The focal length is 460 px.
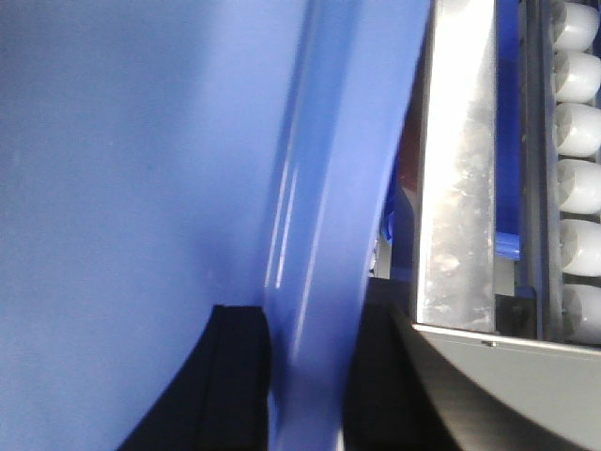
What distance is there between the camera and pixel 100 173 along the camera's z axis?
15.0 cm

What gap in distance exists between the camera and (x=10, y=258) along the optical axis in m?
0.146

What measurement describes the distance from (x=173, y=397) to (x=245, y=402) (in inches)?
0.47

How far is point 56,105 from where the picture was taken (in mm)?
153

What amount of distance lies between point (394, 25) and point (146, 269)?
0.337 ft

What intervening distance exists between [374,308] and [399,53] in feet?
0.183

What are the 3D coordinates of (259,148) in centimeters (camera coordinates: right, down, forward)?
(-1.3, -2.0, 15.4)

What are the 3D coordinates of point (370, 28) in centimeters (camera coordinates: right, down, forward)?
(1.6, -3.9, 10.2)

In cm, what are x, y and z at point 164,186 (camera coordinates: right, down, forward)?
(-4.4, -0.7, 15.0)

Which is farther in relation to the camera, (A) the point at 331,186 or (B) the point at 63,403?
(B) the point at 63,403

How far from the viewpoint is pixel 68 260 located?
14.7 centimetres

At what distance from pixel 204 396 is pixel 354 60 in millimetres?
74

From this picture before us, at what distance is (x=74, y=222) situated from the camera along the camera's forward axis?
5.84 inches

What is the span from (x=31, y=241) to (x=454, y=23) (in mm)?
224

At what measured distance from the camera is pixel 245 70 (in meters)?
0.157

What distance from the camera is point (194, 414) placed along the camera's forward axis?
2.80 inches

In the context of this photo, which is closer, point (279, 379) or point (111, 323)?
point (279, 379)

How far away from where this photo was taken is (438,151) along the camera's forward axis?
23.5 centimetres

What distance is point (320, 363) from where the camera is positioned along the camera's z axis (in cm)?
9.4

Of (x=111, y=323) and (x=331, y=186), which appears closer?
(x=331, y=186)

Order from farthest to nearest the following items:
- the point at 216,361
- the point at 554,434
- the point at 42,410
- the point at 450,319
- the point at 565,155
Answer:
1. the point at 565,155
2. the point at 450,319
3. the point at 42,410
4. the point at 216,361
5. the point at 554,434

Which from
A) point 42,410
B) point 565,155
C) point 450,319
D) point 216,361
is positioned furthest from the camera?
point 565,155

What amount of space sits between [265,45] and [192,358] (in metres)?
0.111
